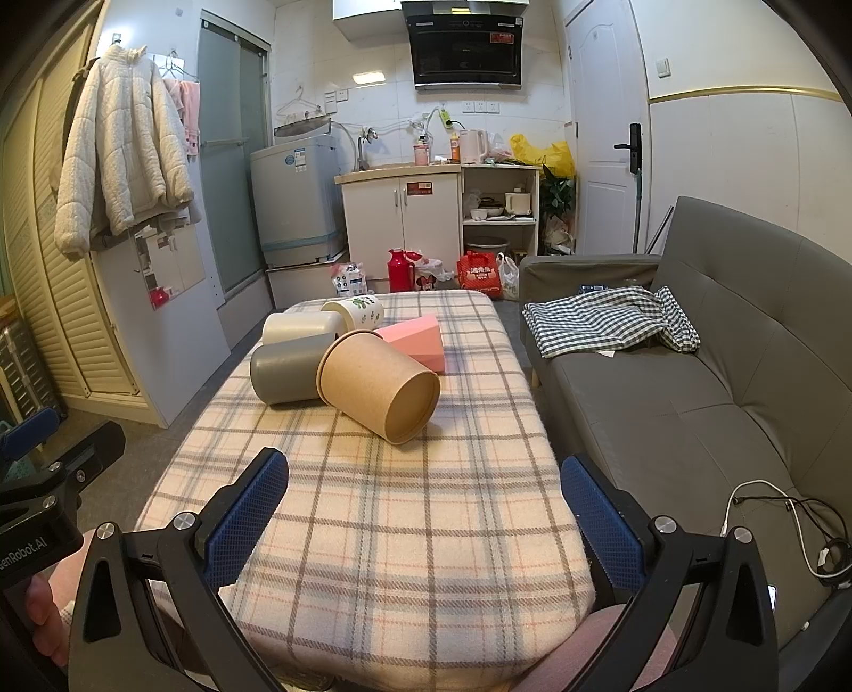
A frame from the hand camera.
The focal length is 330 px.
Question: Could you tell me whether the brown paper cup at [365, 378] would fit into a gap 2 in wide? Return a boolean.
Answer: false

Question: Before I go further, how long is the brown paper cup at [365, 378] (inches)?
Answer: 4.6 in

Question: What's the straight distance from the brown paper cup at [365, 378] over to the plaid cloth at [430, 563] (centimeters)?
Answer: 15.7 cm

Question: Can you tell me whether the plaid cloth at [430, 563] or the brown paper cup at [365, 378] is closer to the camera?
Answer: the plaid cloth

